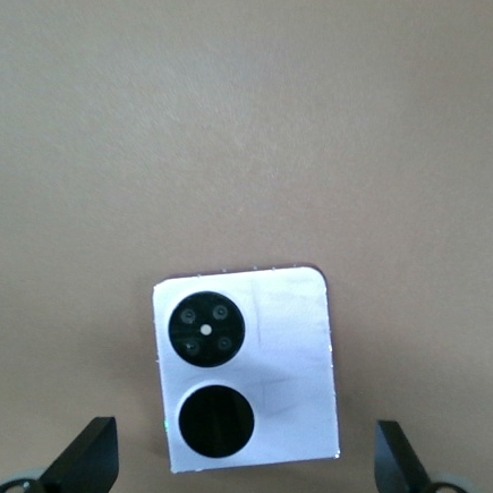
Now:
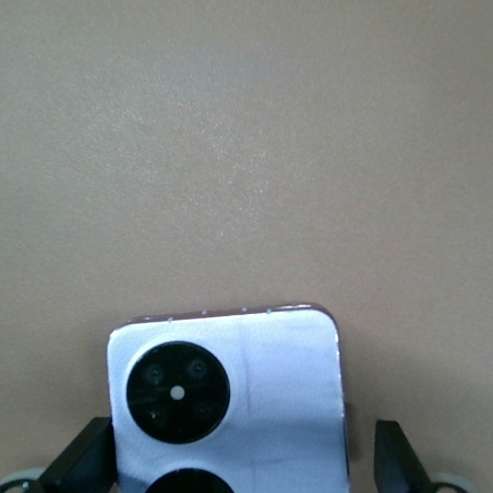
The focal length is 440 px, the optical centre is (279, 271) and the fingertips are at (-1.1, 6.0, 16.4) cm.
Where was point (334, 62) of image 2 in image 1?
[332, 71]
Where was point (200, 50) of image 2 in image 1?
[223, 61]
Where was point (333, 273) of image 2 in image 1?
[328, 241]
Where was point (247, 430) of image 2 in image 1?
[258, 358]
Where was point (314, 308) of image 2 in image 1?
[308, 266]
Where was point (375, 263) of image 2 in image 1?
[362, 233]
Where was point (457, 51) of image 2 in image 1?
[433, 62]
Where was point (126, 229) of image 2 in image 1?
[167, 206]
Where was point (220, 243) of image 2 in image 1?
[240, 217]
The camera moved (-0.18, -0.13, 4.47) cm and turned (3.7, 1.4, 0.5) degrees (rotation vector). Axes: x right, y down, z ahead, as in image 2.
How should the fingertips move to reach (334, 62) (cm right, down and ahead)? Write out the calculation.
Same point in image 1: (332, 71)
Lens distortion: small
With the camera's turn undone = (332, 71) rotated by (-3.7, -1.4, -0.5) degrees = (318, 104)
Shift in y = 104 − 62 = 42 px
Pixels from centre = 104 − 271 = -167 px
Depth = (focal length × move down − pixels from centre × move ahead) ÷ shift = (440 × (-0.13) − (-167) × 4.47) ÷ 42 = (-57.2 − (-746.49)) ÷ 42 = 689.29 ÷ 42 = 16.4 cm
Right of the camera = (x − centre x) × depth ÷ focal length = (334 − 279) × 16.4 ÷ 440 = 2.0 cm
Down from the camera = (y − centre y) × depth ÷ focal length = (62 − 271) × 16.4 ÷ 440 = -7.8 cm
Offset = (right, down, depth) − fingertips = (2.0, -7.8, 16.4) − (-1.1, 6.0, 16.4) = (3.1, -13.8, 0.0) cm
Is that point where the fingertips would close? no
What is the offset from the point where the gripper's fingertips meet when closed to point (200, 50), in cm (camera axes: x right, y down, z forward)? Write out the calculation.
Same point in image 1: (223, 61)
Lens distortion: small
With the camera's turn undone = (223, 61) rotated by (-3.7, -1.4, -0.5) degrees = (212, 95)
Shift in y = 95 − 50 = 45 px
Pixels from centre = 95 − 271 = -176 px
Depth = (focal length × move down − pixels from centre × move ahead) ÷ shift = (440 × (-0.13) − (-176) × 4.47) ÷ 45 = (-57.2 − (-786.72)) ÷ 45 = 729.52 ÷ 45 = 16.2 cm
Right of the camera = (x − centre x) × depth ÷ focal length = (200 − 279) × 16.2 ÷ 440 = -2.9 cm
Down from the camera = (y − centre y) × depth ÷ focal length = (50 − 271) × 16.2 ÷ 440 = -8.1 cm
Offset = (right, down, depth) − fingertips = (-2.9, -8.1, 16.2) − (-1.1, 6.0, 16.4) = (-1.8, -14.1, -0.2) cm
Is that point where the fingertips would close? no
